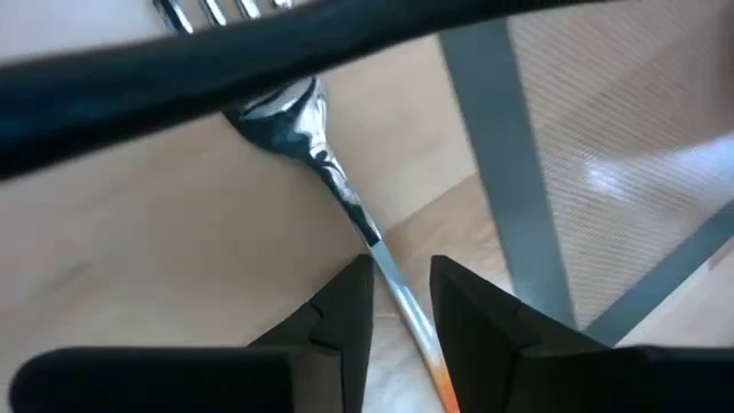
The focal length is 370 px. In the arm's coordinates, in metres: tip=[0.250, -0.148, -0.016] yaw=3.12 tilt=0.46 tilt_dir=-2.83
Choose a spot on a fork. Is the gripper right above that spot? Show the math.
Fork: at (279, 119)
Where the gripper would land: (403, 275)
Gap right in the picture ≈ -0.035 m
Gap up in the picture ≈ 0.043 m
Picture right, in the arm's axes = (cos(yaw), sin(yaw)) = (cos(3.12), sin(3.12)) = (-1.000, 0.022)
Picture up, in the arm's axes = (-sin(yaw), cos(yaw)) = (-0.022, -1.000)
Move = gap right * picture right + gap up * picture up = -0.035 * (-1.000, 0.022) + 0.043 * (-0.022, -1.000) = (0.034, -0.044) m
New position = tip + move = (0.250, -0.148) + (0.034, -0.044) = (0.284, -0.192) m
Distance to move = sqrt(0.034^2 + (-0.044)^2) = 0.056 m
Lined up (within 0.02 m)? 0.056 >= 0.02, so no
